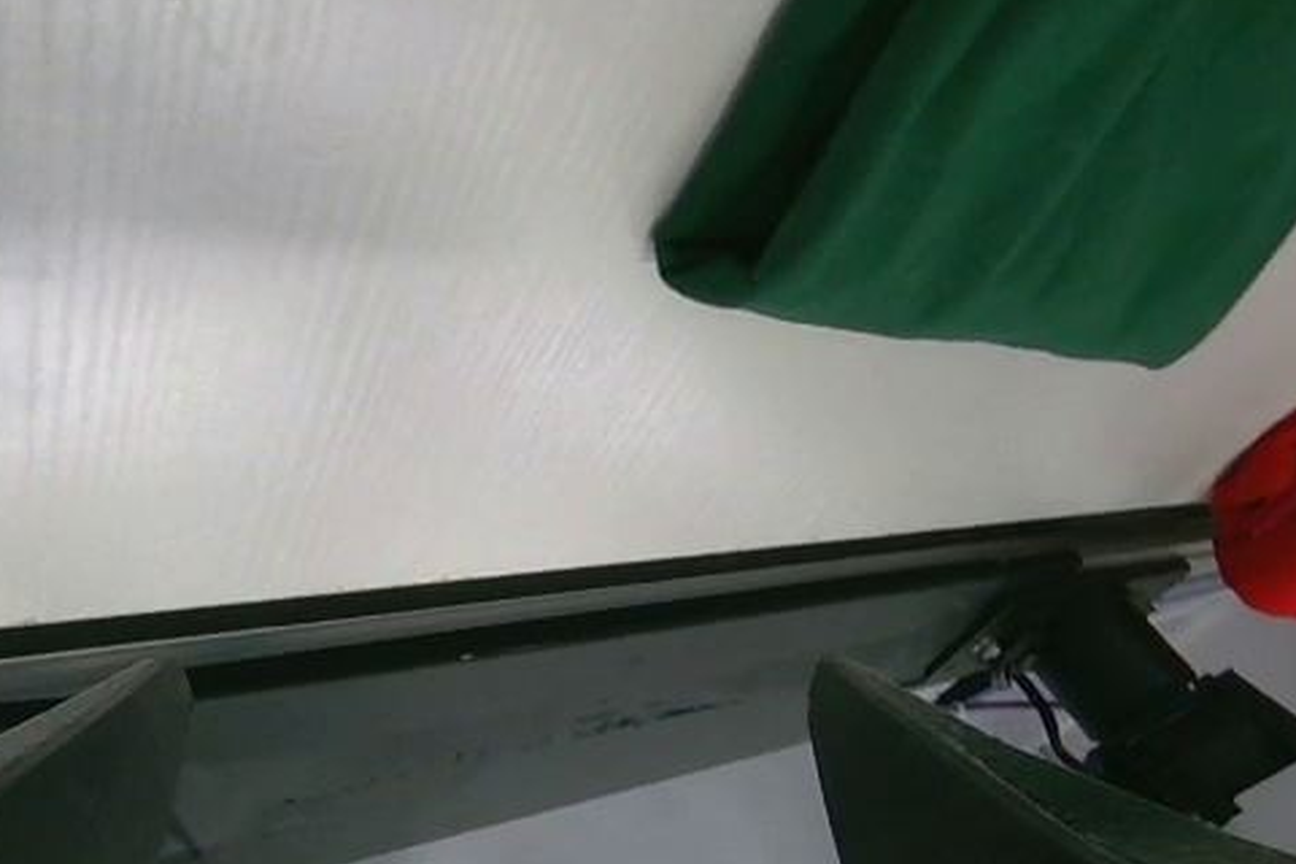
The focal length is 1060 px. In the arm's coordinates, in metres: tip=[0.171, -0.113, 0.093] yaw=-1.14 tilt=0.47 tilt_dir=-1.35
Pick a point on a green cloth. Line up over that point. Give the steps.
Green cloth: at (1035, 120)
Where the gripper would land: (298, 314)
Offset right in the image ≈ 0.137 m
Offset up in the image ≈ 0.016 m
Image right, in the arm's axes = (cos(yaw), sin(yaw)) = (cos(-1.14), sin(-1.14)) = (0.418, -0.909)
Image up, in the arm's axes = (-sin(yaw), cos(yaw)) = (0.909, 0.418)
Move = offset right × image right + offset up × image up = 0.137 × (0.418, -0.909) + 0.016 × (0.909, 0.418) = (0.072, -0.118) m
Goal = tip + move = (0.171, -0.113) + (0.072, -0.118) = (0.243, -0.231) m
Length of the move = √(0.072² + (-0.118)²) = 0.138 m
Already lined up (within 0.02 m)? 0.138 ≥ 0.02, so no
